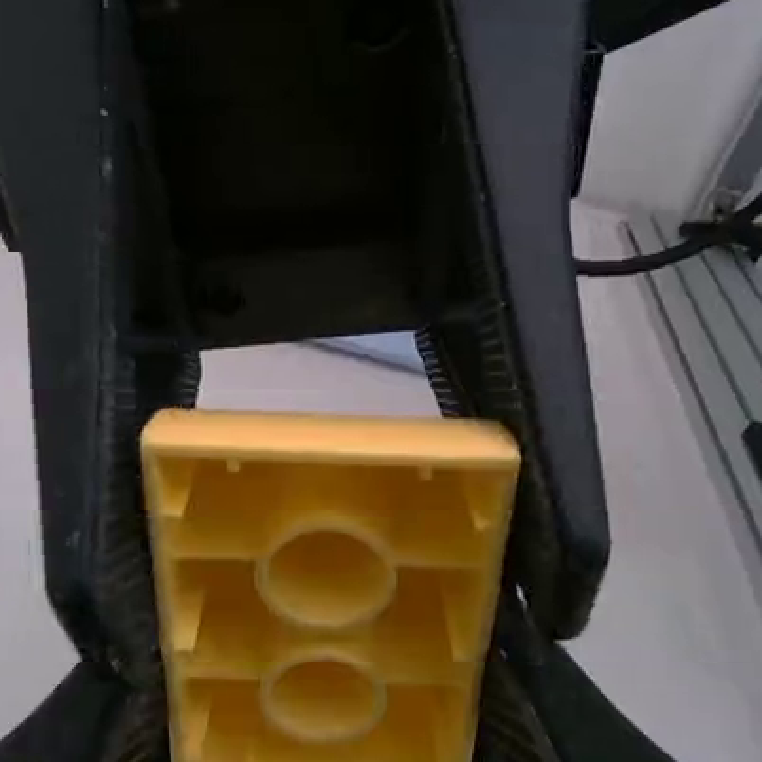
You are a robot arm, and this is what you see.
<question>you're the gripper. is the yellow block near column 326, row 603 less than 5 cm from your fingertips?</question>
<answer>yes</answer>
